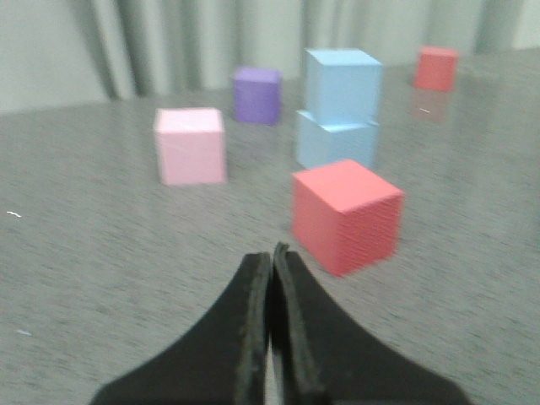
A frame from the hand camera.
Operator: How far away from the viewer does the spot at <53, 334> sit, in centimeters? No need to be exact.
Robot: Somewhere near 27 cm.
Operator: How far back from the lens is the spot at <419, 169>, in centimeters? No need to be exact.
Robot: Depth: 47 cm.
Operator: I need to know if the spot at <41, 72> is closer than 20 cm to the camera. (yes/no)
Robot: no
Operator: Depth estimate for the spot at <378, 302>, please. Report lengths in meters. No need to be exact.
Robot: Maybe 0.30 m.
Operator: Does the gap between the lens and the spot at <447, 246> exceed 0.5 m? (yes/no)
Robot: no
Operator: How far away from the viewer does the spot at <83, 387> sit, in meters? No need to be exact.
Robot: Roughly 0.24 m.
